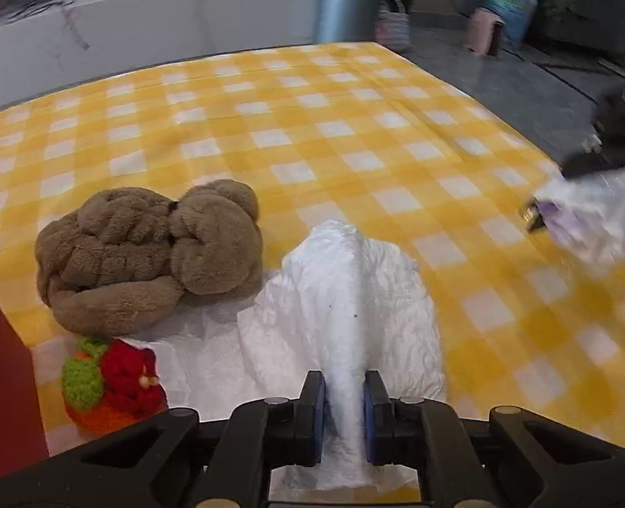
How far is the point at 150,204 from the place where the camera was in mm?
209

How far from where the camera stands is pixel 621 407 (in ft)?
0.674

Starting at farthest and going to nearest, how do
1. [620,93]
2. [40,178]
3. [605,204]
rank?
[40,178], [605,204], [620,93]

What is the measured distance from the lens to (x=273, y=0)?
1443 millimetres

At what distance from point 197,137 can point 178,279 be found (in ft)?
0.559

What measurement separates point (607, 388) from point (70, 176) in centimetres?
39.6

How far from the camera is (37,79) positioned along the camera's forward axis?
120.7cm

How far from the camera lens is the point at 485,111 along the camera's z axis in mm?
446

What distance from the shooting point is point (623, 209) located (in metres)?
0.201

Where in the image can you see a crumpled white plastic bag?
[346, 291]

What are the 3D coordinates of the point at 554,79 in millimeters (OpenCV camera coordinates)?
(1184, -896, 1851)

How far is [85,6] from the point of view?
113.7cm

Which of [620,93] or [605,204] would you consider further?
[605,204]

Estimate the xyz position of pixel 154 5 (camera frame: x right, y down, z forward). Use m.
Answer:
(-0.548, -0.843, 1.259)

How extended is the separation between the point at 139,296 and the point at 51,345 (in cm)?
6.3

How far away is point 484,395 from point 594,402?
76 millimetres

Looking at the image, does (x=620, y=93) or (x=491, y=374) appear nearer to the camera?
(x=620, y=93)

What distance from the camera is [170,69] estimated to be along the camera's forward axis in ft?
1.450
